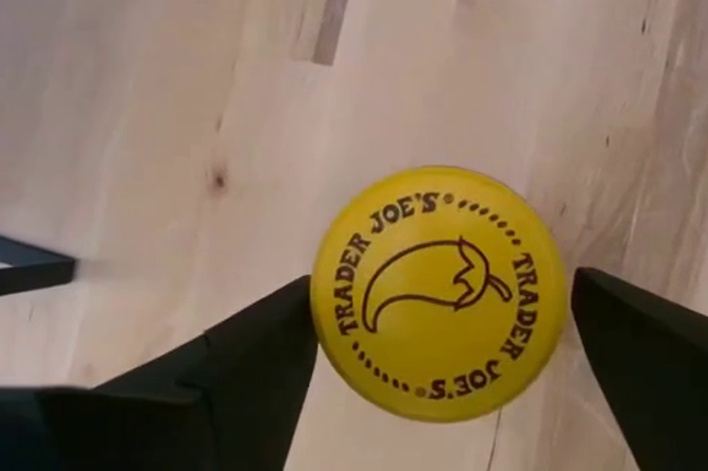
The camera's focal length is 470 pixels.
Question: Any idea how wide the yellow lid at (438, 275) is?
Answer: Around 45mm

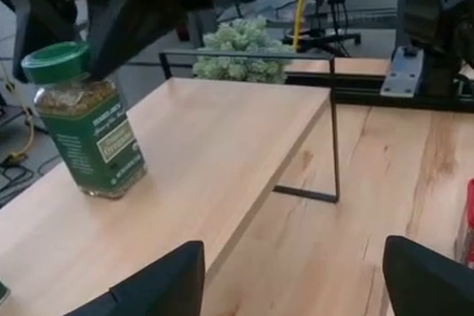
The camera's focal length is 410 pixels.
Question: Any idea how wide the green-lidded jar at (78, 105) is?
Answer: Around 51mm

